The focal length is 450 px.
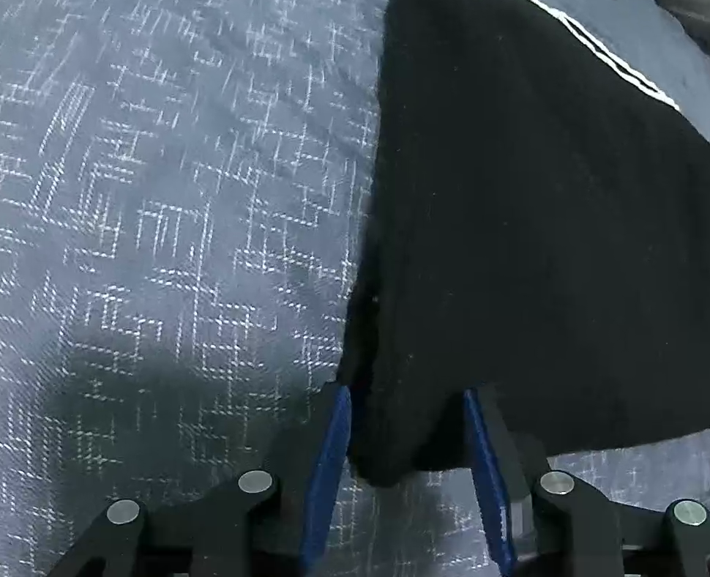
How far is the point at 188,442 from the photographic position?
0.381 ft

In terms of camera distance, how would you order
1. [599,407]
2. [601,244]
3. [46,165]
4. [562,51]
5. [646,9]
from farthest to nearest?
[646,9] > [562,51] > [601,244] > [599,407] > [46,165]

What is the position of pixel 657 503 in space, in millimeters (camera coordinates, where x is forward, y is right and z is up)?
(203, 177, -133)

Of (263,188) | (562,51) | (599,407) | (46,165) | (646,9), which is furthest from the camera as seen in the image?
(646,9)

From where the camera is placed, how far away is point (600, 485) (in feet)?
0.614

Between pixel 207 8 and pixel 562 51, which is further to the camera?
pixel 562 51

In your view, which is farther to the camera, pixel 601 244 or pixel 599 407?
pixel 601 244

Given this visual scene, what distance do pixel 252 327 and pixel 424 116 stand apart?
0.362 feet

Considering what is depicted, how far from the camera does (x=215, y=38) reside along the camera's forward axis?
155mm

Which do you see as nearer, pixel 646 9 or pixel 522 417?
pixel 522 417

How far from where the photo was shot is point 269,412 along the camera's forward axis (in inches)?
5.08

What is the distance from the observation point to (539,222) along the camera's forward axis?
18.2 cm

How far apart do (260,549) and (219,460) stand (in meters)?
0.059

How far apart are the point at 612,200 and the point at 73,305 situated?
0.843 feet

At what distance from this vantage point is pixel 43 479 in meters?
0.092

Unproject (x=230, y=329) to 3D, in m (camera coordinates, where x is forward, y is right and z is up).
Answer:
(0.130, -0.037, -0.012)

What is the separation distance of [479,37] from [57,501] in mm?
256

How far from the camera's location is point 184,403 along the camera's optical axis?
0.118 meters

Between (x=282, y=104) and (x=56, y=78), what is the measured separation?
8.7cm

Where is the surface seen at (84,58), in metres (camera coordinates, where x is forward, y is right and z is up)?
(0.125, -0.100, 0.080)

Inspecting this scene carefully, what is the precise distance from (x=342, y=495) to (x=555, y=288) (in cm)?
11.9

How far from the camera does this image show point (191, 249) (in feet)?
0.426

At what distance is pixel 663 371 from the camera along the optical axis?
204 mm
